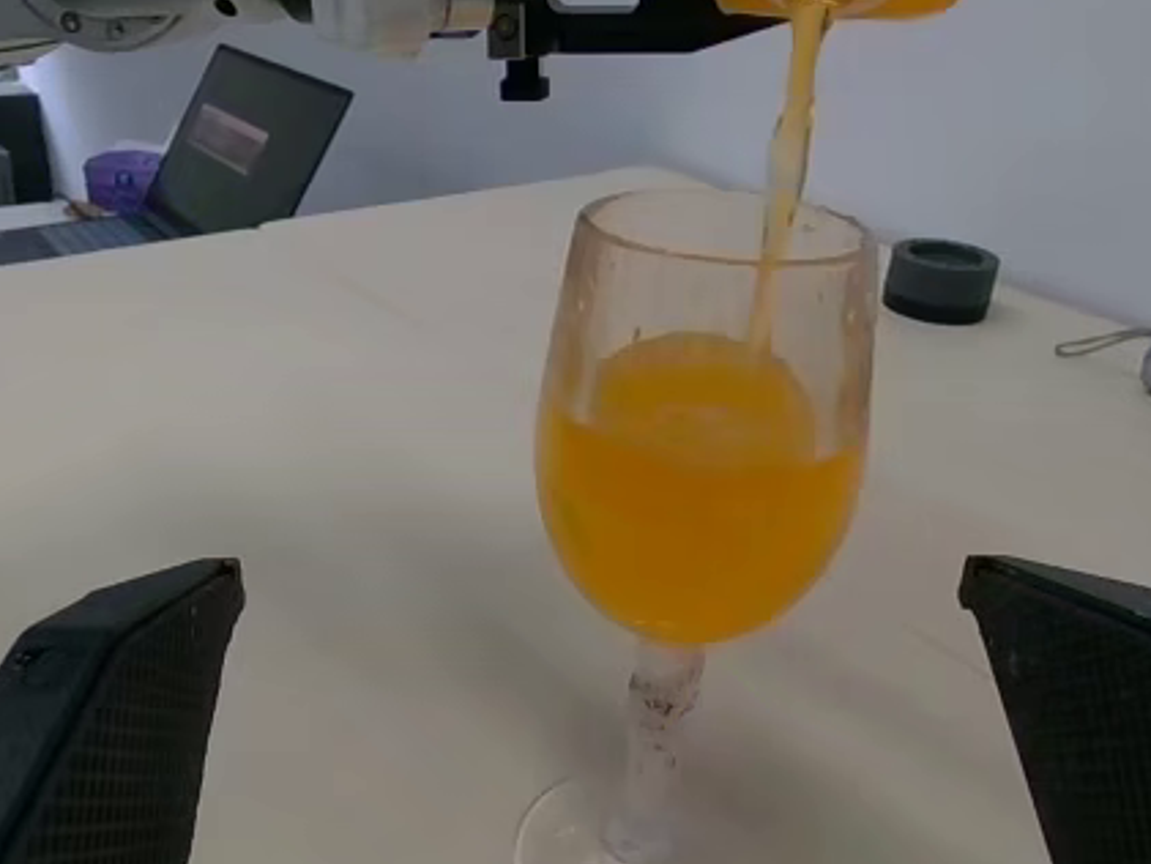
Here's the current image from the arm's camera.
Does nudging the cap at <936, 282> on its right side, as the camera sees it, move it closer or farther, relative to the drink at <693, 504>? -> closer
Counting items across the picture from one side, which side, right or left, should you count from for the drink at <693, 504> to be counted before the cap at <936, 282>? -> left
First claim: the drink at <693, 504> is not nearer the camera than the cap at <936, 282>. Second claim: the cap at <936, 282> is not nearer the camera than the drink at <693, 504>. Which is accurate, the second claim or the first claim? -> the second claim
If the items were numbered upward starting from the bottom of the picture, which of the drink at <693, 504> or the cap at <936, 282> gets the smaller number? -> the drink
